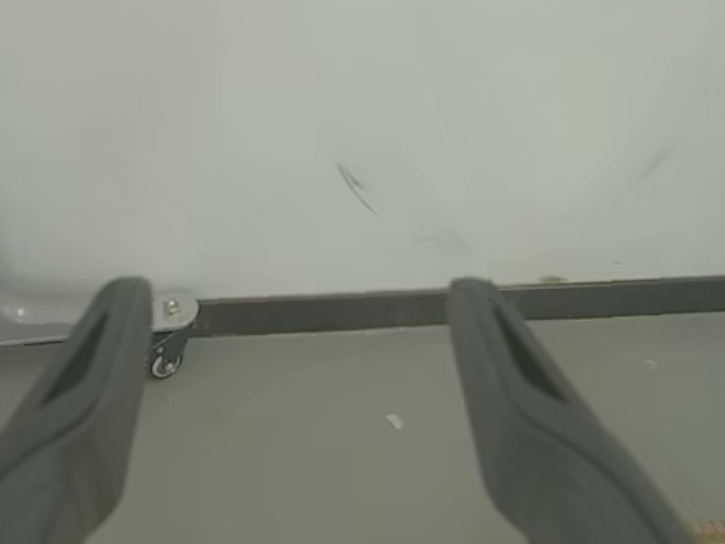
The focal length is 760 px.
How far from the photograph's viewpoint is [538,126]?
600mm

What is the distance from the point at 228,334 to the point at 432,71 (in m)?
0.325

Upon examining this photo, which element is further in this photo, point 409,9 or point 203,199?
point 203,199

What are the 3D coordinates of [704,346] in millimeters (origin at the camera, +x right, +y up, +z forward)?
(315, -69, 729)

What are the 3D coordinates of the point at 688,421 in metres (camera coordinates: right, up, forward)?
(0.275, -0.127, 0.671)

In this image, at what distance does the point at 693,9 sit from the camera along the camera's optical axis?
53.6 cm

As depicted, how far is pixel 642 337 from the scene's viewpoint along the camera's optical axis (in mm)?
735

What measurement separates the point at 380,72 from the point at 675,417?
0.387 metres

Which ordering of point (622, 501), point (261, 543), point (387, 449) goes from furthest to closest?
point (387, 449), point (261, 543), point (622, 501)

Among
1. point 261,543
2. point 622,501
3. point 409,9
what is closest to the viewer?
point 622,501

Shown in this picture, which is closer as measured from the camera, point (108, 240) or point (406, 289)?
point (108, 240)

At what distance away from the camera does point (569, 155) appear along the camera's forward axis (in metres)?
0.622

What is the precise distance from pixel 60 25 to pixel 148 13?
64mm

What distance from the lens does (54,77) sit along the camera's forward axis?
0.535 m

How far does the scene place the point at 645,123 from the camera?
60.5 cm

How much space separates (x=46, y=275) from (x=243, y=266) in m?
0.177

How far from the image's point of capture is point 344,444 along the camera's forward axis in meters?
0.647

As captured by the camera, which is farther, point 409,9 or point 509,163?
point 509,163

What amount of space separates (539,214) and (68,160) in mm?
398

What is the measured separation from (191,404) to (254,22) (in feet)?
1.112

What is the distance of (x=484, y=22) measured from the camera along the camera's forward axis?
0.533 meters

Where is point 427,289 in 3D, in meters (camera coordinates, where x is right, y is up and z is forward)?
(0.060, -0.017, 0.720)

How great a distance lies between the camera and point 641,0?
0.530 meters
